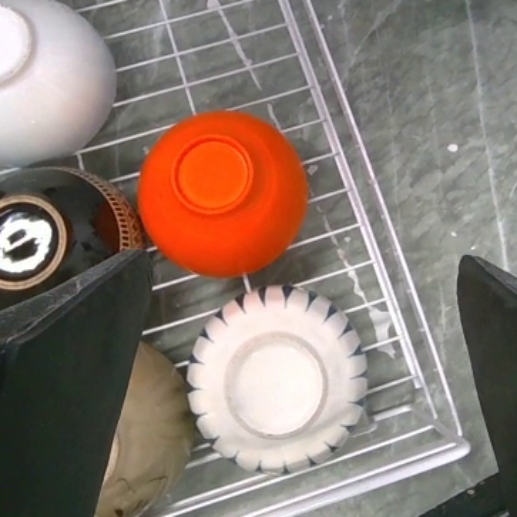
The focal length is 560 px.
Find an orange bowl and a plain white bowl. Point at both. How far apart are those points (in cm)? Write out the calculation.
Orange bowl: at (221, 185), depth ≈ 32.3 cm
Plain white bowl: at (19, 74), depth ≈ 32.6 cm
Offset in the image plane ≈ 13.7 cm
Depth offset = 32.6 - 32.3 = 0.3 cm
Straight-line distance = √(offset in the image plane² + depth offset²) = √(13.7² + 0.3²) = 13.7 cm
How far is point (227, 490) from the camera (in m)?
0.381
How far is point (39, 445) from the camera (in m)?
0.094
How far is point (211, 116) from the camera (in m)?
0.355
